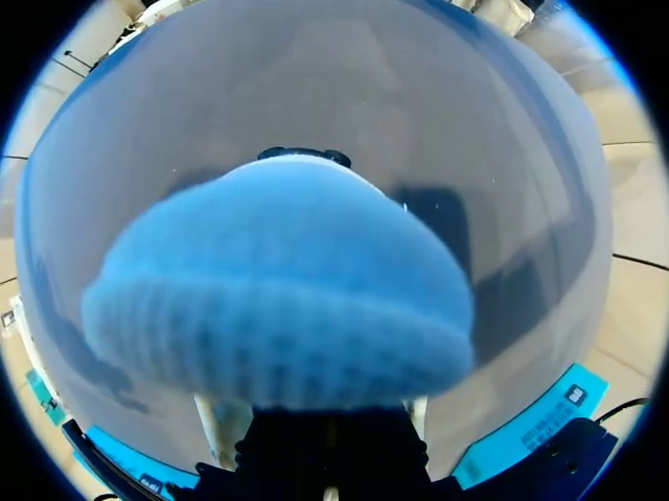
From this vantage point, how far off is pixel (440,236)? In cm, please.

about 13.6 cm

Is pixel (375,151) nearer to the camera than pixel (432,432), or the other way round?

pixel (375,151)

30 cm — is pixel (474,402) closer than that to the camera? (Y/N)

Y

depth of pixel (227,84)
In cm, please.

about 10.9 cm

